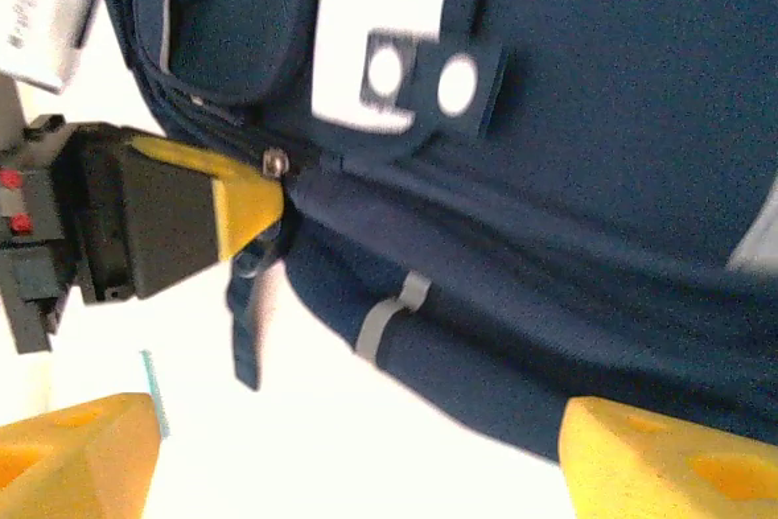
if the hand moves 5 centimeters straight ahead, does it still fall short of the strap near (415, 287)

yes

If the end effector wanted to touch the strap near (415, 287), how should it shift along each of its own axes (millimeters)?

20 millimeters right / 30 millimeters down / 91 millimeters forward

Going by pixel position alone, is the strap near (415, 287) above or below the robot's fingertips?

above

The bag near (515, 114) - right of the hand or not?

yes

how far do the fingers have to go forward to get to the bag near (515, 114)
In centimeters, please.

7.2 centimeters

